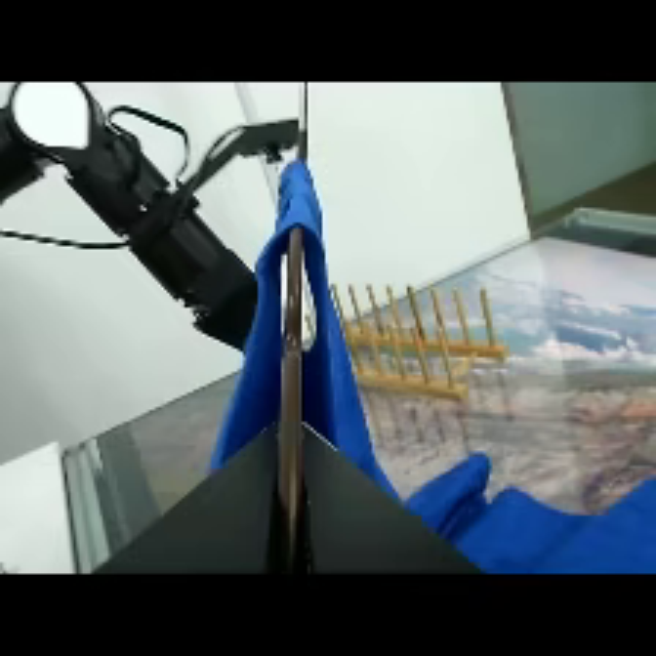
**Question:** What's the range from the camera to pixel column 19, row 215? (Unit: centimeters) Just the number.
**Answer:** 113.2

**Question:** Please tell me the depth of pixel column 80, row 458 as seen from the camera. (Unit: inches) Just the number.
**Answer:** 42.2

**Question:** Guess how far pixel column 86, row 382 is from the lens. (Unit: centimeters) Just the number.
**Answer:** 126.4

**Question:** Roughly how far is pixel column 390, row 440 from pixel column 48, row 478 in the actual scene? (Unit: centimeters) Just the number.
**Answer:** 52.3

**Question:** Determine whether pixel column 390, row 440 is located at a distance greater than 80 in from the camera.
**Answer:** No.

